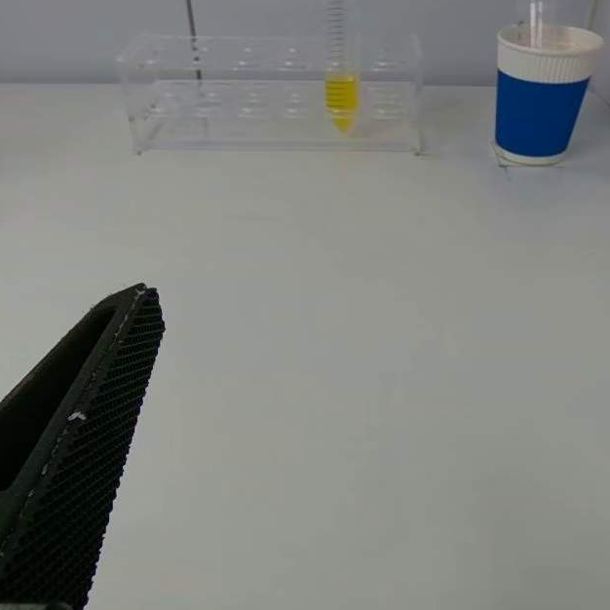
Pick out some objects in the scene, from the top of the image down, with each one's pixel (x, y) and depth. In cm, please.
blue paper cup: [541, 91]; 46.4 cm
clear test tube rack: [179, 92]; 56.1 cm

